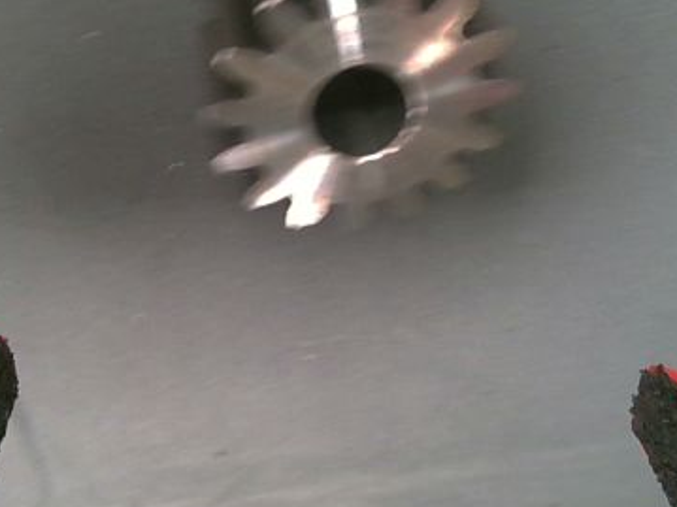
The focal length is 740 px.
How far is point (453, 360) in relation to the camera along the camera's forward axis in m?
0.18

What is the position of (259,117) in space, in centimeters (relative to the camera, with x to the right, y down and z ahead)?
(-1.0, -1.8, 9.4)

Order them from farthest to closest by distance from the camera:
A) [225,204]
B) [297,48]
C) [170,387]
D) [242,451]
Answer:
[242,451] > [170,387] > [225,204] > [297,48]

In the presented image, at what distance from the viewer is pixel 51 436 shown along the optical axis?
0.574 feet

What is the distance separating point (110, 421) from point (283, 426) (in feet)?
0.14

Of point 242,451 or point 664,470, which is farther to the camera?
point 242,451

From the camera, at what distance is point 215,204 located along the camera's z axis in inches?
5.31

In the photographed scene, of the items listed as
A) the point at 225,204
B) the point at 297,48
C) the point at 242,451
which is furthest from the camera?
the point at 242,451

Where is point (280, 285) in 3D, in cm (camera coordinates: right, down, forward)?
(-1.2, 0.7, 15.3)

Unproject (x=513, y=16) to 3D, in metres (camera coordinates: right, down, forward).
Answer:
(0.028, -0.039, 0.120)

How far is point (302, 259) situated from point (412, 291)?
27 millimetres

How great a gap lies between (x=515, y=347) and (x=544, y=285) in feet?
0.07

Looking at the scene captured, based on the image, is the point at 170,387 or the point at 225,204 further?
the point at 170,387

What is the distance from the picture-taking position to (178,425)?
18.0 centimetres

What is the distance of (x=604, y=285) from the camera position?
0.17 meters

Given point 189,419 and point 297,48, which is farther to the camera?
point 189,419

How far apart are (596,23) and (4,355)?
10.5 cm

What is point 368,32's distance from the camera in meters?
0.09

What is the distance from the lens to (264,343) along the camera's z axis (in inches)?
6.49

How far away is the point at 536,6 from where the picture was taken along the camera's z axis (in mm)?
119

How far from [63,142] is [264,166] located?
4.2cm

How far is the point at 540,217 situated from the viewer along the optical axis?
153 mm

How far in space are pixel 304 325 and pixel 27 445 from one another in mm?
76
